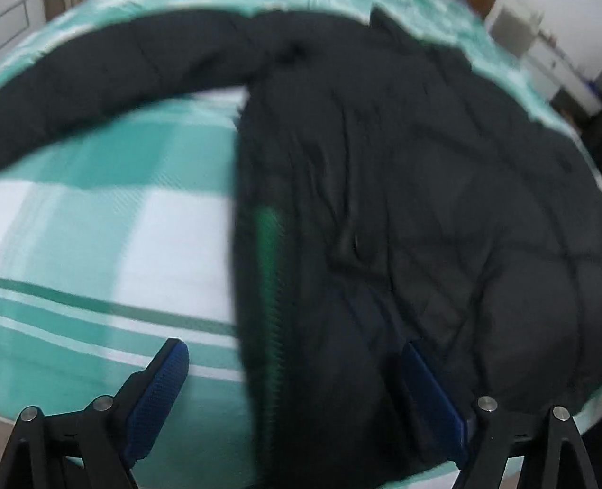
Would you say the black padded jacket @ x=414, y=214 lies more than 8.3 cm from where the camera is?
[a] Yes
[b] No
a

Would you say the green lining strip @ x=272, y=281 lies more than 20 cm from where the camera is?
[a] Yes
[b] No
b

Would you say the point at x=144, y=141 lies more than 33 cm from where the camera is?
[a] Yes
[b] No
b

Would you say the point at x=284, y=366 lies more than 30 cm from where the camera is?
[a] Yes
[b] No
b

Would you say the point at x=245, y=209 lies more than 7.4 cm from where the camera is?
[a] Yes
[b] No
a

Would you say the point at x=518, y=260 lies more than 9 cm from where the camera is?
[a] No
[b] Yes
b

